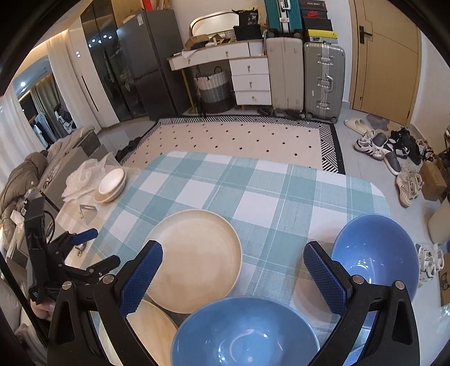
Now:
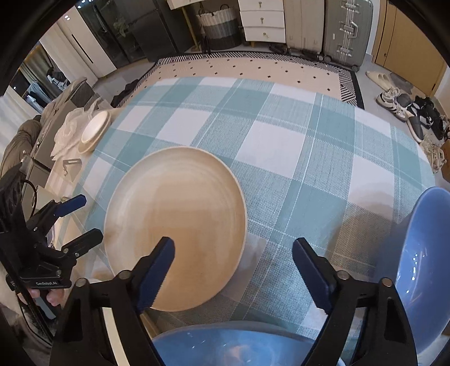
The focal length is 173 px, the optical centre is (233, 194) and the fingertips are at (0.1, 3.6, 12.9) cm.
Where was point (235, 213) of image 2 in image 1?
[234, 251]
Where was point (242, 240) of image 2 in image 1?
[239, 267]
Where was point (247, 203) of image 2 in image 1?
[241, 244]
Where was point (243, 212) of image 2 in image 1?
[239, 250]
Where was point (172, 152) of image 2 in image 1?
[190, 213]
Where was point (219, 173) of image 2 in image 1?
[223, 226]
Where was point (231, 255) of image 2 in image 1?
[232, 277]
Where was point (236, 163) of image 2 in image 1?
[233, 220]
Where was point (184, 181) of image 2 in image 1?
[200, 232]
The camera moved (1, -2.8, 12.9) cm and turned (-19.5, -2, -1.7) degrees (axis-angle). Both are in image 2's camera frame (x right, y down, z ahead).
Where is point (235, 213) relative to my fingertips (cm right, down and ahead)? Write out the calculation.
Same point in image 1: (234, 251)
Lens distortion: too large to triangulate
Estimated depth: about 19.6 cm
Right of the camera = (x - centre x) * depth / focal length = (235 - 233) * 19.6 / 173 = 0.2 cm
Down from the camera = (y - centre y) * depth / focal length = (213 - 194) * 19.6 / 173 = 2.2 cm
Offset = (right, down, depth) - fingertips = (0.2, 2.2, 19.6) - (0.1, 3.6, 12.9) = (0.1, -1.4, 6.7) cm
If I closed now, would that point be between the fingertips? no
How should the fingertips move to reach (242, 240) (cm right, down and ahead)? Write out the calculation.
Same point in image 1: (239, 267)
Lens distortion: too large to triangulate
Estimated depth: about 17.0 cm
Right of the camera = (x - centre x) * depth / focal length = (242 - 233) * 17.0 / 173 = 0.9 cm
Down from the camera = (y - centre y) * depth / focal length = (240 - 194) * 17.0 / 173 = 4.5 cm
Offset = (right, down, depth) - fingertips = (0.9, 4.5, 17.0) - (0.1, 3.6, 12.9) = (0.8, 0.9, 4.1) cm
If I closed now, would that point be between the fingertips? no
